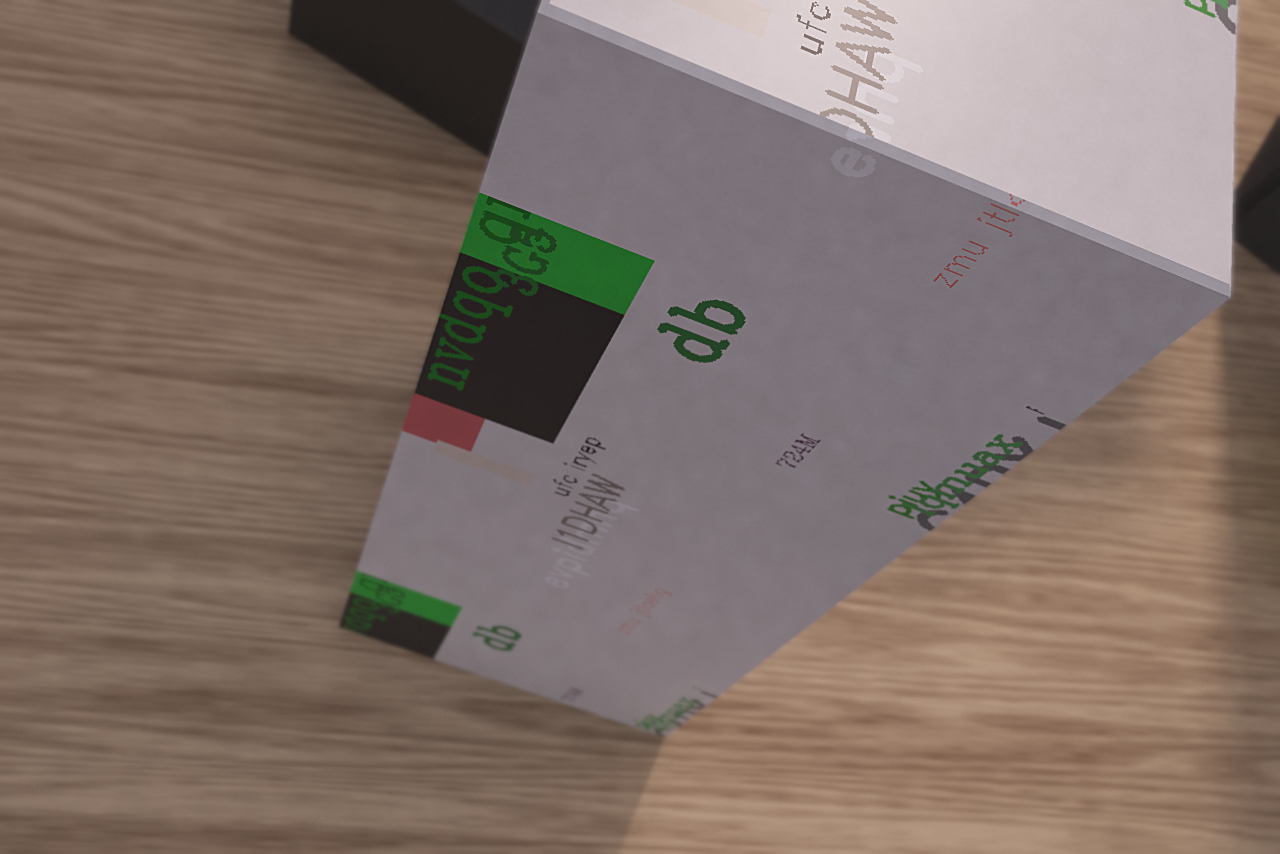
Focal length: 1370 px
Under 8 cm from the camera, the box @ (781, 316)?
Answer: No.
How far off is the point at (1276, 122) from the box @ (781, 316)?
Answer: Approximately 35.7 cm.
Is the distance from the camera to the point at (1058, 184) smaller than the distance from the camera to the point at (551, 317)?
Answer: Yes.
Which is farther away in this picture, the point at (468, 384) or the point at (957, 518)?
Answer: The point at (957, 518).
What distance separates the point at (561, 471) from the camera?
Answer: Approximately 20.2 cm.
